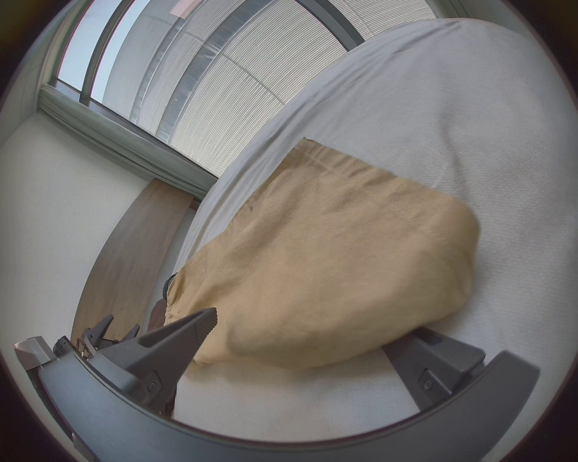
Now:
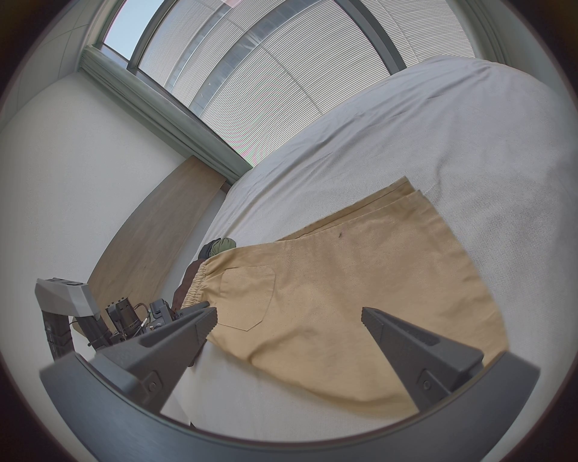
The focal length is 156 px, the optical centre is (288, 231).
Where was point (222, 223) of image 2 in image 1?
[187, 250]
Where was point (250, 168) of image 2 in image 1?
[216, 180]
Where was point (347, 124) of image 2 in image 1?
[299, 109]
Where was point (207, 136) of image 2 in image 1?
[164, 155]
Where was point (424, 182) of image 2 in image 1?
[419, 165]
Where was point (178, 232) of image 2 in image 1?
[149, 264]
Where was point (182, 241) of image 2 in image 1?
[155, 273]
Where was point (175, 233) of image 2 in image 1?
[146, 266]
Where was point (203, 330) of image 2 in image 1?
on the gripper
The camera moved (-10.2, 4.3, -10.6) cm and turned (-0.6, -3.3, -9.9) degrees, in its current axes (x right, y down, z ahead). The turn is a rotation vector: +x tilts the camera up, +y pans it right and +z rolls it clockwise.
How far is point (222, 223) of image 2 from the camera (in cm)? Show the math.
Match in image 1: (187, 250)
Lens distortion: too large to triangulate
Depth ≈ 80.7 cm
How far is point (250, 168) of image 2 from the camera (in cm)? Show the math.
Match in image 1: (216, 180)
Lens distortion: too large to triangulate
Depth ≈ 128.4 cm
